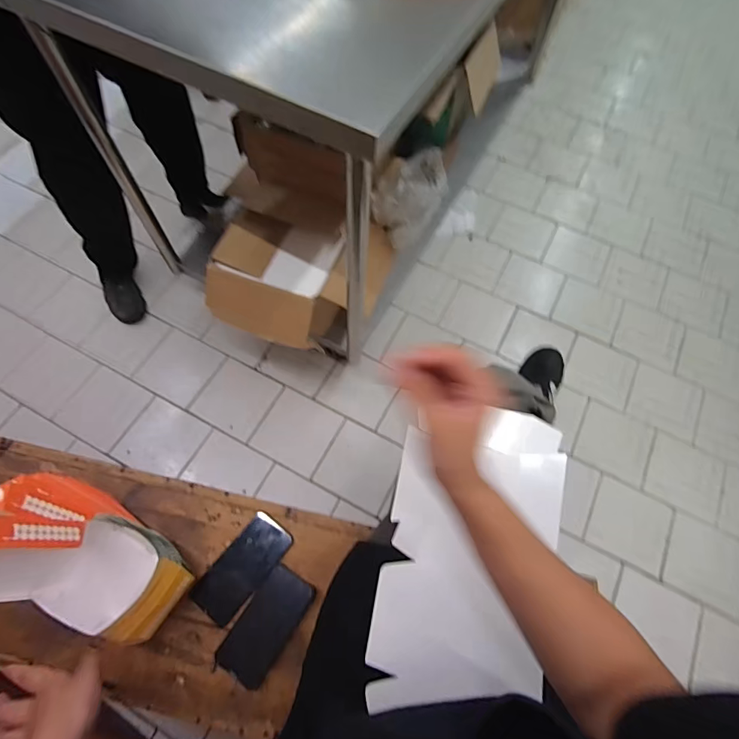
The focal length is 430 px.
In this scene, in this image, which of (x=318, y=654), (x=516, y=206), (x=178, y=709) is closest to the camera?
(x=318, y=654)

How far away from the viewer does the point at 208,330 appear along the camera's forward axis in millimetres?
1345

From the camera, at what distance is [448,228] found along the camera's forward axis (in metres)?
1.51

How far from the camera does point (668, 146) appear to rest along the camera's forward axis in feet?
5.97

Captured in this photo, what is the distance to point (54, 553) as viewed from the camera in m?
0.52

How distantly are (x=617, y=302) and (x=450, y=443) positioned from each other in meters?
1.41

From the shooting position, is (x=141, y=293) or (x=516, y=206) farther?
(x=516, y=206)

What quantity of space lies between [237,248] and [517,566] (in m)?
0.95

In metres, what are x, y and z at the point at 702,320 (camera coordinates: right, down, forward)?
(1.096, -0.160, 1.424)

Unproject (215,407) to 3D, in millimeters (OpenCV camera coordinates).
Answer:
(-452, 112, 1246)

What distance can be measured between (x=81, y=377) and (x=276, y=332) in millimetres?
669

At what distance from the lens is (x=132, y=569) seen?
61.6 cm

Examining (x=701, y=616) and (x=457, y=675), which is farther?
(x=701, y=616)

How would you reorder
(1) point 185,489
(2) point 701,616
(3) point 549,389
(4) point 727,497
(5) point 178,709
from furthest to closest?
(4) point 727,497 → (2) point 701,616 → (3) point 549,389 → (1) point 185,489 → (5) point 178,709

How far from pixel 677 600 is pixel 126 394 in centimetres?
156.2

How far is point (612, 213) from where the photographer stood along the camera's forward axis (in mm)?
1647

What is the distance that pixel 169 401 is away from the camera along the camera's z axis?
1.25 meters

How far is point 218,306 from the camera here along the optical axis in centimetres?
103.6

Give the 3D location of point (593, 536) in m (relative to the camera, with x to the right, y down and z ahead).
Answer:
(0.595, 0.444, 1.128)

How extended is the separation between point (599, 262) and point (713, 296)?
0.38 m

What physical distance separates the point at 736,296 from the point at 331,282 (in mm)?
1409

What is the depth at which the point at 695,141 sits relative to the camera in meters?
1.84

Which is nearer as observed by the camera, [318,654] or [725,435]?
[318,654]
